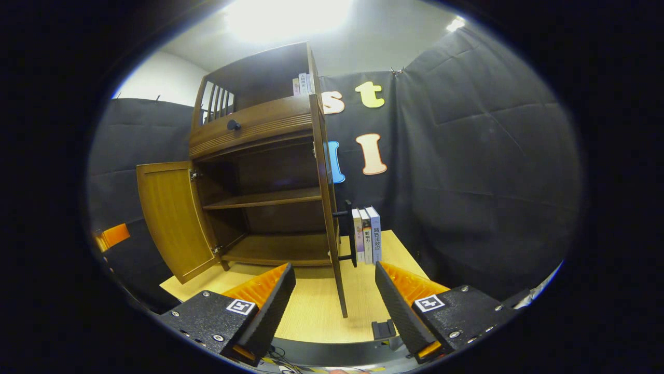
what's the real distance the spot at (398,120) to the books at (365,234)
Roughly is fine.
About 0.95 metres.
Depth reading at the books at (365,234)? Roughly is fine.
The depth is 0.60 metres.
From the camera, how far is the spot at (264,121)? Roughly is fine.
About 0.48 metres from the camera.
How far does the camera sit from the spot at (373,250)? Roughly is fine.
Estimated at 0.59 metres.
